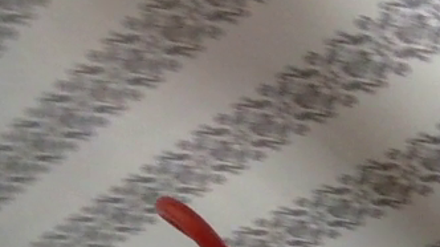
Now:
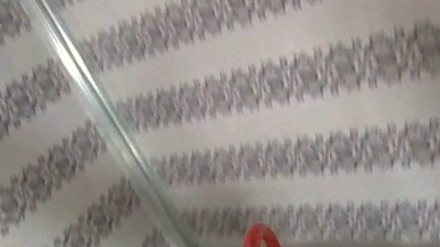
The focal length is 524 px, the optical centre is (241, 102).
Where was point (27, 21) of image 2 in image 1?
out of view
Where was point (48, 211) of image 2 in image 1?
out of view
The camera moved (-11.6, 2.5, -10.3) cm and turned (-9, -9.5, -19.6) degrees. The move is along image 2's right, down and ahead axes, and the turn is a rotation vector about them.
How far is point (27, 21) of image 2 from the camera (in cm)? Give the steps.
Match in image 1: out of view, so can't triangulate
Depth ≈ 93.3 cm
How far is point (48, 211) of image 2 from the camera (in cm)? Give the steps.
Match in image 1: out of view, so can't triangulate
Depth ≈ 91.8 cm
